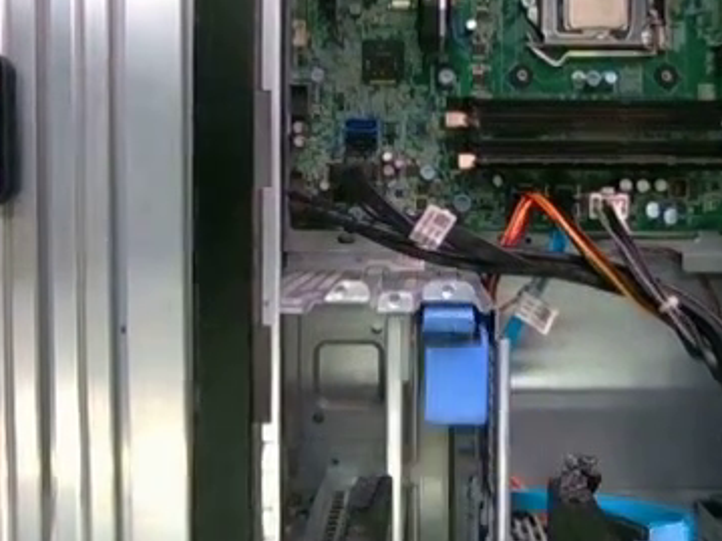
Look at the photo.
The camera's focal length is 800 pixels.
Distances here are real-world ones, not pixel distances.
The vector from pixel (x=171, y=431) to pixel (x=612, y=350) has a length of 23.9 centimeters.
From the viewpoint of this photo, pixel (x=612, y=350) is 42.2 centimeters away.
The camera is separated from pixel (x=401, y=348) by 27.4 centimeters.
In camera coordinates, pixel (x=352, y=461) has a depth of 43.3 centimeters.
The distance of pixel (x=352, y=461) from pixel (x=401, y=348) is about 17.6 centimeters.
